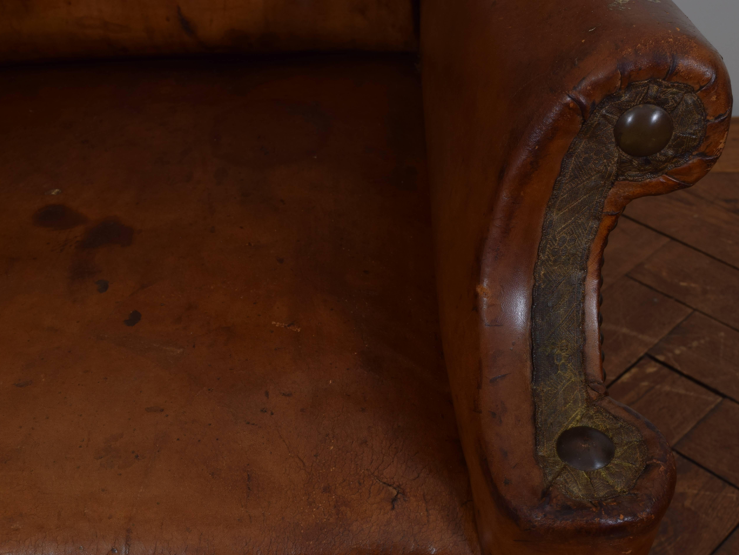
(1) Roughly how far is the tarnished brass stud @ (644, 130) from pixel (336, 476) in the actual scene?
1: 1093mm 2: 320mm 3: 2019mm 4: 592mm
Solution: 2
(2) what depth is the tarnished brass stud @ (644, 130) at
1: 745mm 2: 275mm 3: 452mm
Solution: 1
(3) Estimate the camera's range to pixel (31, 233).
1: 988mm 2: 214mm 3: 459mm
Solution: 1
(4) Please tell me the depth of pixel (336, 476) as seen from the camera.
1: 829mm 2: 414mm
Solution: 1
